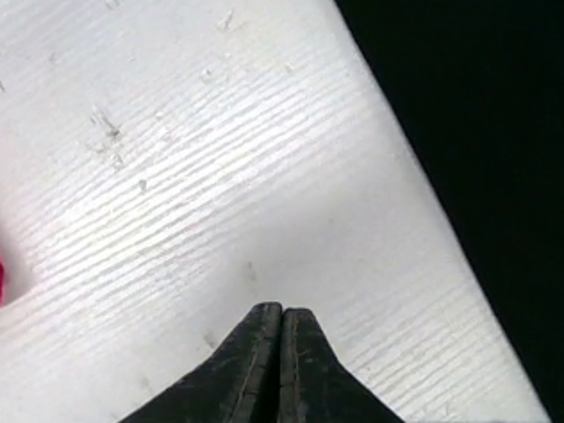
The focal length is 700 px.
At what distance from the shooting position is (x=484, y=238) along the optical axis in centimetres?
26.4

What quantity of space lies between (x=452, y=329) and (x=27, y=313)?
0.161 metres

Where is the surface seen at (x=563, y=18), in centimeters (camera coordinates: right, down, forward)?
(10.7, -7.3, 26.4)

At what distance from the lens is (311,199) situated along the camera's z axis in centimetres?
26.4

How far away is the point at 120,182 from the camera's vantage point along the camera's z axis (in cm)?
26.1

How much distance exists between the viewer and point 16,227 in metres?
0.260

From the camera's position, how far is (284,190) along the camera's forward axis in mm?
263

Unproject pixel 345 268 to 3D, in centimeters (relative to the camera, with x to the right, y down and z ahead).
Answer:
(2.4, 2.2, 26.4)

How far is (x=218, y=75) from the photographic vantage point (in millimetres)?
262

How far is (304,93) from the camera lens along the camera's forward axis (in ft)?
0.863

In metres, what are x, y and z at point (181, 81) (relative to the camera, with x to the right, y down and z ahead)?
(-0.037, -0.048, 0.262)

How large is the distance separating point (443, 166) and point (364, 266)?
0.157ft

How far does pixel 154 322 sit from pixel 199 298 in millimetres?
19

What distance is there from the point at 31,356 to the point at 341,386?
0.644ft

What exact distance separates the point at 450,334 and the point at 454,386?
20 mm

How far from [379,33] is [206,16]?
64 millimetres

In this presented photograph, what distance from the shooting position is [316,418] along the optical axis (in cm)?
8.3

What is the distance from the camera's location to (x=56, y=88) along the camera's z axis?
260 mm
